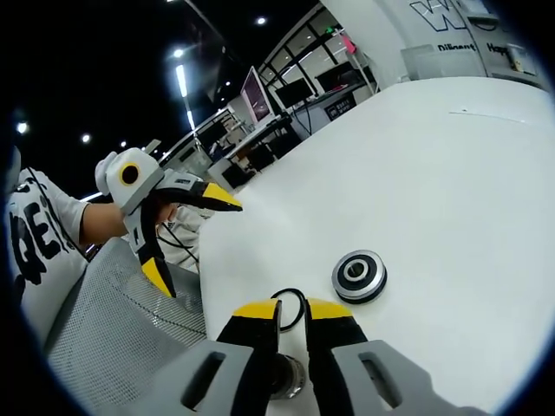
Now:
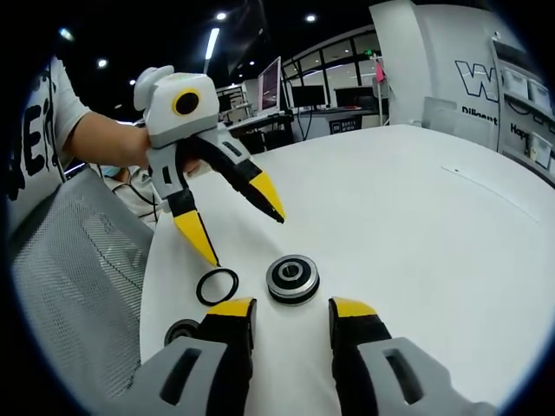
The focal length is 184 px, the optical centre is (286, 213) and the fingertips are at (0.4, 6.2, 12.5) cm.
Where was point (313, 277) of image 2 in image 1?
[380, 271]
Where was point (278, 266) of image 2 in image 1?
[342, 268]
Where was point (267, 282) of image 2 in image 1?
[335, 287]
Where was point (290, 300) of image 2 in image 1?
[364, 299]
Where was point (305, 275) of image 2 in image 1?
[372, 270]
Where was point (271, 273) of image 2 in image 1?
[337, 277]
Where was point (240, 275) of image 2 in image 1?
[303, 289]
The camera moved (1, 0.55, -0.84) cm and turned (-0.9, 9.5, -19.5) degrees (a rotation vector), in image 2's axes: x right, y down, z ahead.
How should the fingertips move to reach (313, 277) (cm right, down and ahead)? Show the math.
In image 1: (380, 271)
Lens distortion: too large to triangulate
Depth ≈ 13.4 cm
Right of the camera ≈ 2.1 cm
Down from the camera ≈ 5.0 cm
From the fingertips = (right, down, depth) − fingertips = (2.1, 5.0, 13.4) − (0.4, 6.2, 12.5) = (1.7, -1.2, 0.9) cm
Would closing now pinch that exact spot? maybe
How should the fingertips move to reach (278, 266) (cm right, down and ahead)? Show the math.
In image 1: (342, 268)
Lens distortion: too large to triangulate
Depth ≈ 14.8 cm
Right of the camera = (x − centre x) × depth / focal length = (278 − 286) × 14.8 / 184 = -0.6 cm
Down from the camera = (y − centre y) × depth / focal length = (266 − 213) × 14.8 / 184 = 4.3 cm
From the fingertips = (right, down, depth) − fingertips = (-0.6, 4.3, 14.8) − (0.4, 6.2, 12.5) = (-1.0, -1.9, 2.3) cm
Would closing now pinch that exact spot? no
